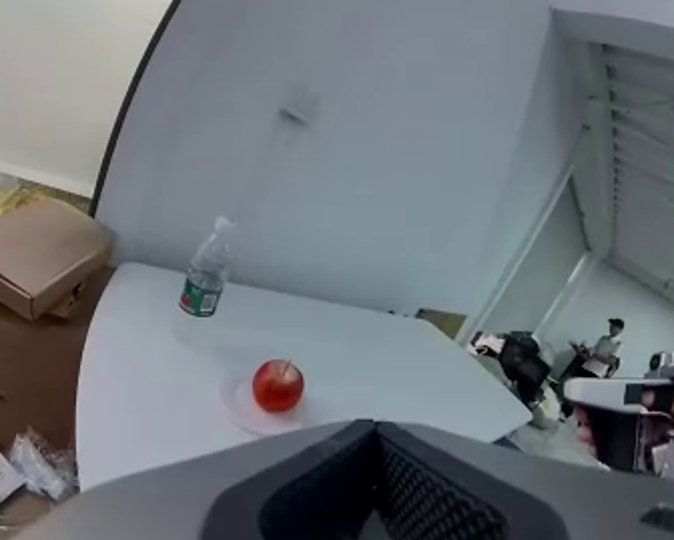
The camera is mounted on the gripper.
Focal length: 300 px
Question: Looking at this photo, what's the depth of point (305, 219)?
1) 0.487 m 2) 0.912 m
Answer: 2

Question: Looking at this photo, what's the depth of point (608, 199)?
1) 1.265 m 2) 2.698 m 3) 1.848 m 4) 3.941 m
Answer: 2

Question: Looking at this photo, what's the depth of point (281, 416)?
1) 0.924 m 2) 0.444 m
Answer: 2

